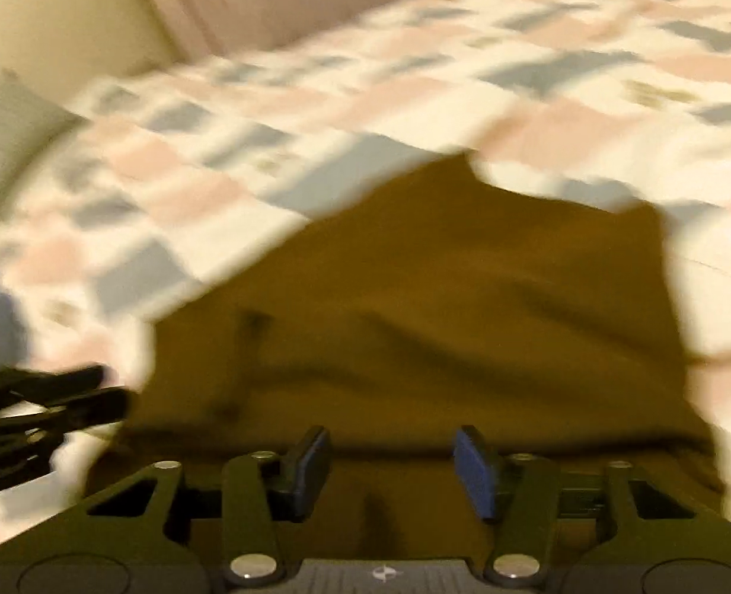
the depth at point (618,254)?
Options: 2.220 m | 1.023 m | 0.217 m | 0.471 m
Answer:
0.217 m
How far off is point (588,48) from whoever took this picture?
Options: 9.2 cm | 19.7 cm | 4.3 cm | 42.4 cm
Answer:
42.4 cm
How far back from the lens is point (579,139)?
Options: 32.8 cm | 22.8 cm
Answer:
32.8 cm
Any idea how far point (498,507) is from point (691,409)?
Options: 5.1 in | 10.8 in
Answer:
5.1 in
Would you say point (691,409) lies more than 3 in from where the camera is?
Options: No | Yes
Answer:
Yes
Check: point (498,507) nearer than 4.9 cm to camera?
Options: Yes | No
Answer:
No
